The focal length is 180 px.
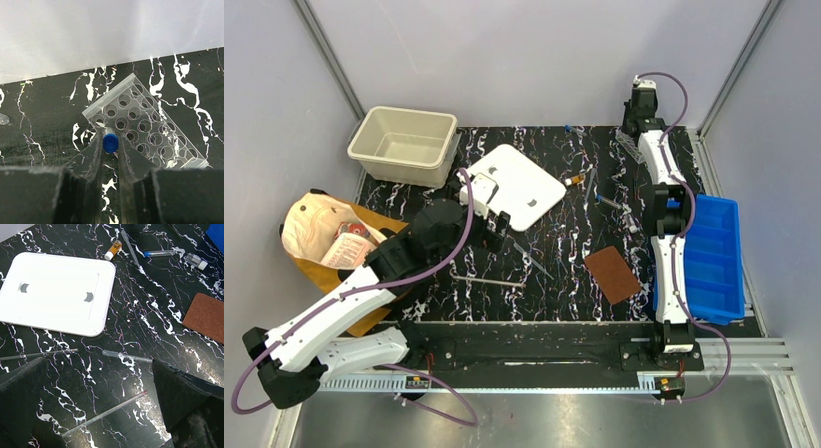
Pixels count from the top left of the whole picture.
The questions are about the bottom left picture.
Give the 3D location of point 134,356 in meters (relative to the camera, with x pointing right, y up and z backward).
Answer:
(0.050, -0.047, -0.417)

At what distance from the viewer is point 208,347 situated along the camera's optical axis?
16.94 inches

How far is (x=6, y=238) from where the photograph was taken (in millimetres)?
550

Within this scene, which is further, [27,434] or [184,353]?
[184,353]

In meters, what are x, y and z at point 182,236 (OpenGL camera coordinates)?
(0.206, 0.292, -0.542)

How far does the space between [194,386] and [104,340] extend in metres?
0.353

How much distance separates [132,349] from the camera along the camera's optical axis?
0.429m

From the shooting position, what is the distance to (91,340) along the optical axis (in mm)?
437

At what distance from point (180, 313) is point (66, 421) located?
0.365m

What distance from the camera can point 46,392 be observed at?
397 millimetres

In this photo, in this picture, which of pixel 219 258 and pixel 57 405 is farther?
pixel 219 258

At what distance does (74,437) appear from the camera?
0.368 meters

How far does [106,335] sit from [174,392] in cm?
34.1

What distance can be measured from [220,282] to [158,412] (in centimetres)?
36.7

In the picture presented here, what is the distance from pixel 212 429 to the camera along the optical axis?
7.1cm

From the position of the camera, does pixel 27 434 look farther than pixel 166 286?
No

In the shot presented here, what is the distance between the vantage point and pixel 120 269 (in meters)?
0.505

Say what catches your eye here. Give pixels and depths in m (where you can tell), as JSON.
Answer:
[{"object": "orange-capped vial", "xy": [112, 249], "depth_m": 0.512}, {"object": "clear pipette", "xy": [114, 354]}, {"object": "thin red-tipped rod", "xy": [105, 413], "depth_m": 0.382}, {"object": "small clear vial", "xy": [196, 261]}, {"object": "clear stick", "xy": [54, 352]}, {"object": "blue-capped tube", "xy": [158, 253], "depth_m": 0.518}]
